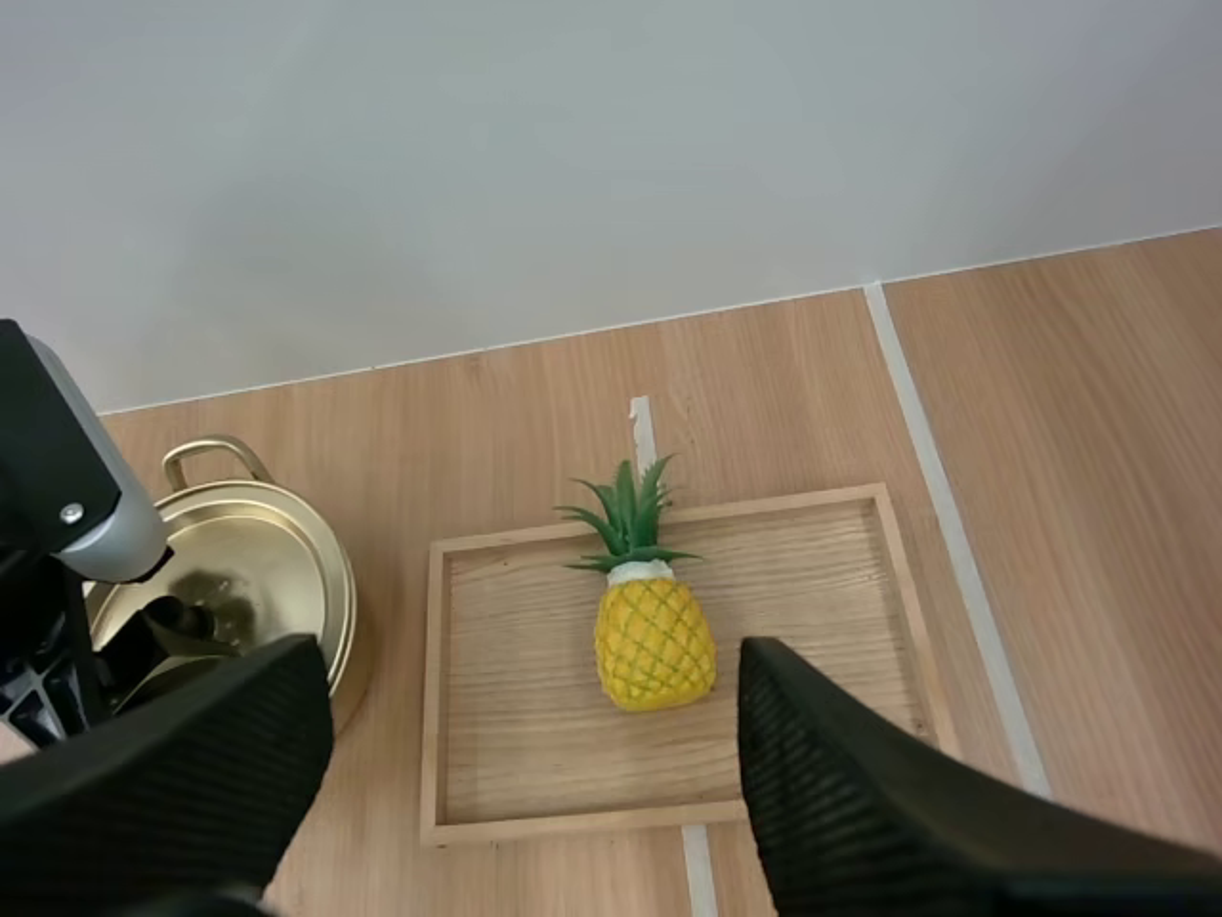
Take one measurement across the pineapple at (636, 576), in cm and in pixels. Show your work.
Real span ≈ 11.3 cm
Endpoints: (614, 485), (668, 706)
Span in the image = √((668 − 614)² + (706 − 485)²) = 228 px
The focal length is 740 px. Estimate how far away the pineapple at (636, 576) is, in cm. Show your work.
Depth = focal length × real span / span in the image = 740 × 11.3 / 228 = 36.7 cm
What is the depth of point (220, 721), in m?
0.086
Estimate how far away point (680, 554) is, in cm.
37.8
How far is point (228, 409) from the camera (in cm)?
52.8
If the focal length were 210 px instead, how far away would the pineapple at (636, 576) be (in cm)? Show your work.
Depth = focal length × real span / span in the image = 210 × 11.3 / 228 = 10.4 cm
